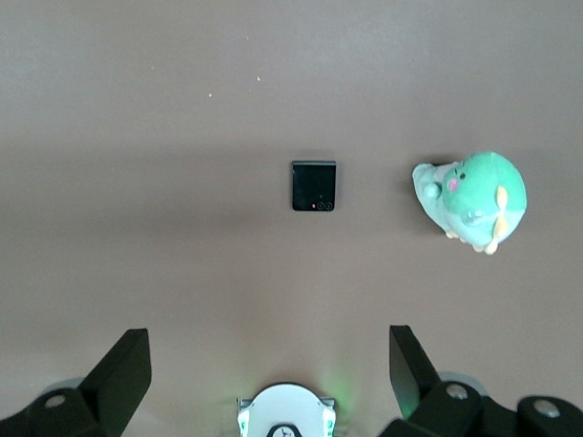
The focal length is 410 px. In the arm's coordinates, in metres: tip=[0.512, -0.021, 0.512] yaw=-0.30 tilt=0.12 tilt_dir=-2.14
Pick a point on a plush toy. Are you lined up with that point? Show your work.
Plush toy: pixel (475, 198)
Spot straight below the gripper: (296, 151)
Error right in the image ≈ 0.227 m
Error up in the image ≈ -0.034 m
Image right, in the arm's axes = (cos(yaw), sin(yaw)) = (cos(-0.30), sin(-0.30)) = (0.955, -0.296)
Image up, in the arm's axes = (-sin(yaw), cos(yaw)) = (0.296, 0.955)
Move = error right × image right + error up × image up = 0.227 × (0.955, -0.296) + (-0.034) × (0.296, 0.955) = (0.207, -0.100) m
New position = tip + move = (0.512, -0.021) + (0.207, -0.100) = (0.719, -0.121) m
Distance to move = √(0.207² + (-0.100)²) = 0.230 m
Lined up (within 0.02 m)? 0.230 ≥ 0.02, so no
